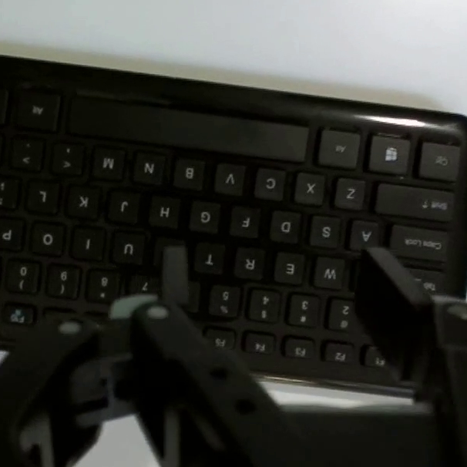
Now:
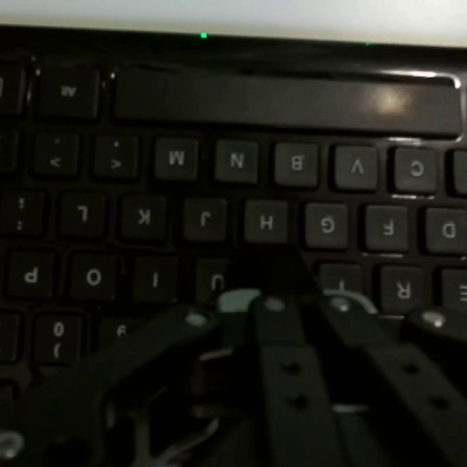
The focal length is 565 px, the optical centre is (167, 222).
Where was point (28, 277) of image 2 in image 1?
[4, 236]
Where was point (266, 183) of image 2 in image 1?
[167, 185]
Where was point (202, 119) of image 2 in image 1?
[128, 138]
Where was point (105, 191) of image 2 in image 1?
[59, 182]
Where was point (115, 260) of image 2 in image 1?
[62, 229]
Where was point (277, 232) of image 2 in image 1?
[170, 219]
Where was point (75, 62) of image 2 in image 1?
[44, 88]
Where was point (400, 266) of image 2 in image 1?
[250, 248]
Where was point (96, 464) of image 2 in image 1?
on the gripper
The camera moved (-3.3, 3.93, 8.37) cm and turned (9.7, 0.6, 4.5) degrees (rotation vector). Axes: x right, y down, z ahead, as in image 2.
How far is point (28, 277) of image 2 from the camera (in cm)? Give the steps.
Same point in image 1: (4, 236)
Lens distortion: small
Without the rotation = (4, 236) rotated by (-9.7, -0.6, -4.5) degrees = (0, 347)
Parallax in y = 347 - 277 = 70 px
Pixels from centre = 347 - 222 = 125 px
Depth = (focal length · move down - pixels from centre · move ahead) / parallax = (565 · 3.93 - 125 · 8.37) / 70 = (2220.45 - 1046.25) / 70 = 1174.2 / 70 = 16.8 cm
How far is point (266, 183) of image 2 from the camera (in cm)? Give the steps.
Same point in image 1: (167, 185)
Lens distortion: small
Without the rotation = (167, 185) rotated by (-9.7, -0.6, -4.5) degrees = (162, 281)
Parallax in x = 162 - 266 = -104 px
Pixels from centre = 162 - 167 = -5 px
Depth = (focal length · move right - pixels from centre · move ahead) / parallax = (565 · (-3.3) - (-5) · 8.37) / (-104) = (-1864.5 - (-41.85)) / (-104) = -1822.65 / (-104) = 17.5 cm
